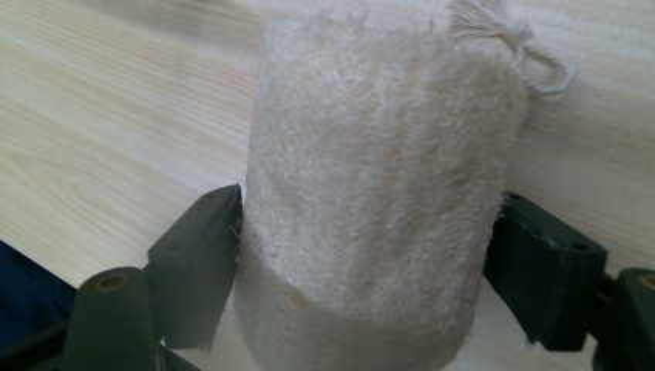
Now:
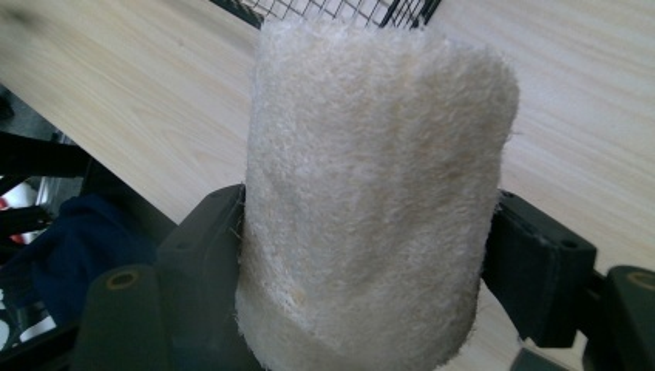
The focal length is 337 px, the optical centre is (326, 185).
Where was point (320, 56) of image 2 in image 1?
moved
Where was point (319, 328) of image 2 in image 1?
moved
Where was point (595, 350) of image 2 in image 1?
on the gripper
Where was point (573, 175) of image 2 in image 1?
[622, 52]
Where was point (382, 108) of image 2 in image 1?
moved
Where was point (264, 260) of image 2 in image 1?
moved
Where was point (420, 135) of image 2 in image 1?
moved
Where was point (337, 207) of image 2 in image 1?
moved
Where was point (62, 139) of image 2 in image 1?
hidden
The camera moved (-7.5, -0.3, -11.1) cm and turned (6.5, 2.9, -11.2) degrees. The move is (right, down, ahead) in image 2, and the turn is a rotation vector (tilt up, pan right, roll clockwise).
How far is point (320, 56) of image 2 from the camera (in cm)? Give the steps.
Match in image 1: it moved, so can't triangulate
Depth ≈ 5.7 cm
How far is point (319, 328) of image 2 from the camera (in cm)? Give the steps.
Match in image 1: it moved, so can't triangulate
Depth ≈ 7.1 cm
